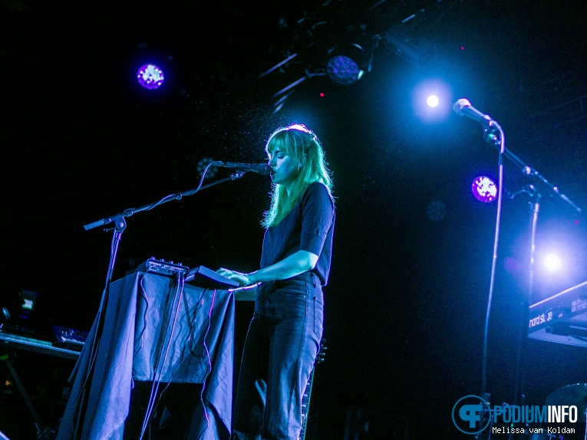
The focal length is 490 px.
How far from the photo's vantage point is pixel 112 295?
2455 millimetres

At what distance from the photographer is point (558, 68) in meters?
5.91

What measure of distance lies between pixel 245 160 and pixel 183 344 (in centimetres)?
471

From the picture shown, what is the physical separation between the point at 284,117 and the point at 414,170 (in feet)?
7.61

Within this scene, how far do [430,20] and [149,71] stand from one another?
3424 millimetres

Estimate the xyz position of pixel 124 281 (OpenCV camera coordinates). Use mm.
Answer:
(-808, 296, 2340)

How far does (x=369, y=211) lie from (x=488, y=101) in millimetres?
2351

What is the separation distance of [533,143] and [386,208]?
227 cm

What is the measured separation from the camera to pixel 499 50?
19.4 feet

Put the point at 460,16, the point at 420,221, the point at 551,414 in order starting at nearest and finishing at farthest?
the point at 551,414 → the point at 460,16 → the point at 420,221

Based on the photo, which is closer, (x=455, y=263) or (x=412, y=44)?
(x=412, y=44)

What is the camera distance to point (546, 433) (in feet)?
11.7

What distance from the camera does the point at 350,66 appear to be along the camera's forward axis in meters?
5.61

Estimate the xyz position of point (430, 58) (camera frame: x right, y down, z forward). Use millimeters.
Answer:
(1607, -1890, 5723)

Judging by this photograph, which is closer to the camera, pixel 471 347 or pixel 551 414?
pixel 551 414

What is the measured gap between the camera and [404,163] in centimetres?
752

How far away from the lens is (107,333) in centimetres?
227

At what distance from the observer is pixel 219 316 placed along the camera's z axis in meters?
2.43

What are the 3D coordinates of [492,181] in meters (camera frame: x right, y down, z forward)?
(3.04, -0.59, 7.48)

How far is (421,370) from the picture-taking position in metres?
7.07

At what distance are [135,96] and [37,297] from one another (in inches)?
109

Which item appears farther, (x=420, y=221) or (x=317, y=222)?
(x=420, y=221)

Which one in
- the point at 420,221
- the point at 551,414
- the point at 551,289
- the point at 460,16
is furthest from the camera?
the point at 420,221
